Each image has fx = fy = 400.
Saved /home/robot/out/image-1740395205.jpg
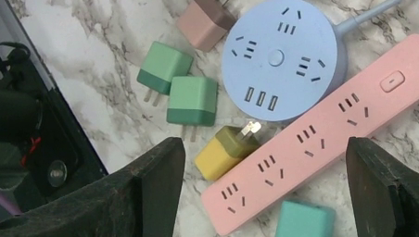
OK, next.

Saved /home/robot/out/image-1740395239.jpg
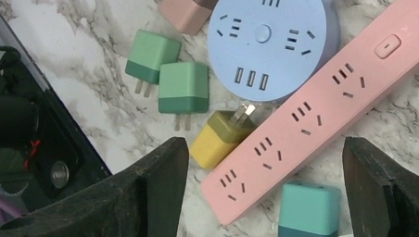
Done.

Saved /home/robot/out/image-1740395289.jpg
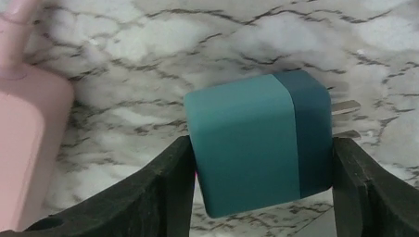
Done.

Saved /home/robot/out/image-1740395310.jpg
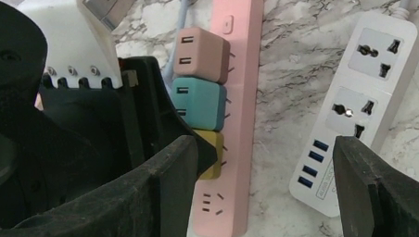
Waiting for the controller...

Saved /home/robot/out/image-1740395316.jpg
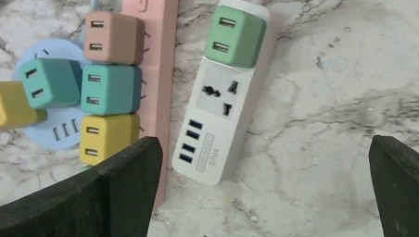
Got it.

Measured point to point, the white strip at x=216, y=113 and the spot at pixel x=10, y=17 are 0.276 m apart.
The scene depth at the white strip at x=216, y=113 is 0.344 m.
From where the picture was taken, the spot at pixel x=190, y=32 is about 0.381 m away.
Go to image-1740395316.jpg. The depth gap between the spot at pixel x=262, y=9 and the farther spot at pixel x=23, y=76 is 0.056 m.
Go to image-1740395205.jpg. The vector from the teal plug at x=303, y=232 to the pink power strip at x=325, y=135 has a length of 0.078 m.
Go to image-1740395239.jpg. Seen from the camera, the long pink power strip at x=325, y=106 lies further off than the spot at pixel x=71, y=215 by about 0.198 m.
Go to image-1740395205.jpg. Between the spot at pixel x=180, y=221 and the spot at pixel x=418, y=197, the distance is 0.344 m.
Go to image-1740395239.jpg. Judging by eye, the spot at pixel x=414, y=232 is 0.071 m from the camera.
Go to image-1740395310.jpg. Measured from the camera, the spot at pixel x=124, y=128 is 0.242 m away.
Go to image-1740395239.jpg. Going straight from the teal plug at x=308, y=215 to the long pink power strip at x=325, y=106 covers 0.081 m.
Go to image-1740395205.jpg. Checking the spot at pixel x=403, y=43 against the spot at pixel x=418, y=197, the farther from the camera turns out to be the spot at pixel x=403, y=43.
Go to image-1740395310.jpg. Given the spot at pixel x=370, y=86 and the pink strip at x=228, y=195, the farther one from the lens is the pink strip at x=228, y=195.
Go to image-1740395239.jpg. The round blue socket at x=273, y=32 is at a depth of 0.309 m.
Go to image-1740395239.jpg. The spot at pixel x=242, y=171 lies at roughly 0.324 m from the camera.
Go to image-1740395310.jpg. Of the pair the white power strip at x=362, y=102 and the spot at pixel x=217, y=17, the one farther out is the spot at pixel x=217, y=17.
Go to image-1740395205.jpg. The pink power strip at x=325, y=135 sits 0.305 m from the camera.
